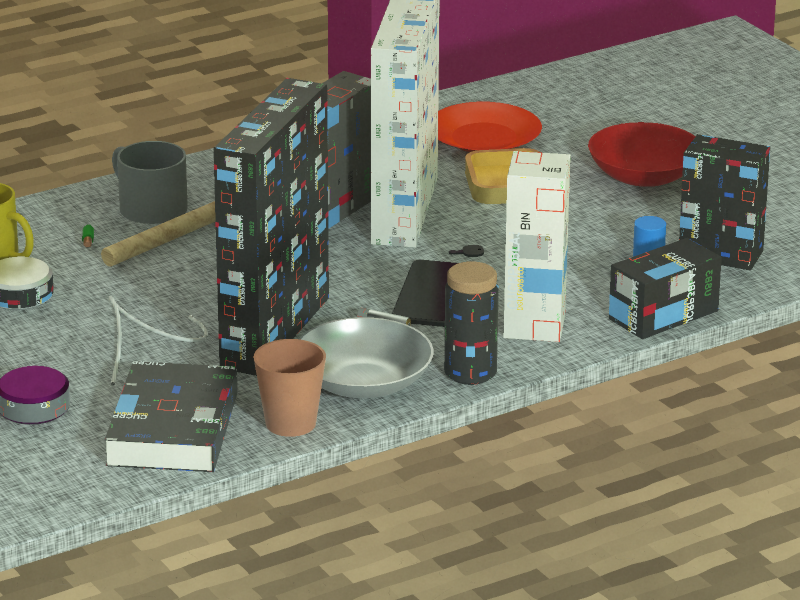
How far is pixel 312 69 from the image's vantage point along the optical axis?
612.9 centimetres

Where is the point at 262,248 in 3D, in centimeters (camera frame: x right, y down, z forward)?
(-16.1, -6.0, 362.5)

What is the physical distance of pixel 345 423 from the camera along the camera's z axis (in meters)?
3.598

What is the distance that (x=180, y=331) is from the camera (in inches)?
149.22

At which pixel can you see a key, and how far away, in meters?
[469, 251], 3.972 meters

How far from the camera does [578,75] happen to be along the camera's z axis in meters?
4.464

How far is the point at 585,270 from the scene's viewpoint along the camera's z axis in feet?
12.909

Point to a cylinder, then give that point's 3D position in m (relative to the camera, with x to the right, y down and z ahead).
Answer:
[648,234], at (0.314, -0.083, 3.913)

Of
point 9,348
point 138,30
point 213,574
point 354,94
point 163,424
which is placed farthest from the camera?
point 138,30

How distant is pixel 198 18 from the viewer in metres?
6.351

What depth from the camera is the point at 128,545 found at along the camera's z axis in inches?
181.44

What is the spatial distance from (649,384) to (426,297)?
4.099 feet

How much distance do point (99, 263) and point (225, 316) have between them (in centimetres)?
33.3

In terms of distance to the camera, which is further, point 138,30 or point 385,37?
point 138,30

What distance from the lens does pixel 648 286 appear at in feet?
12.285

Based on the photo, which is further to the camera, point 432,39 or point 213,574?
point 213,574

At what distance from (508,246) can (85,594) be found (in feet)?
3.580

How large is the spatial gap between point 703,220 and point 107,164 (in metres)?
2.049

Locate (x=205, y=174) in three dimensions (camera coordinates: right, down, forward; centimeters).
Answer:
(-26.3, -16.9, 417.4)
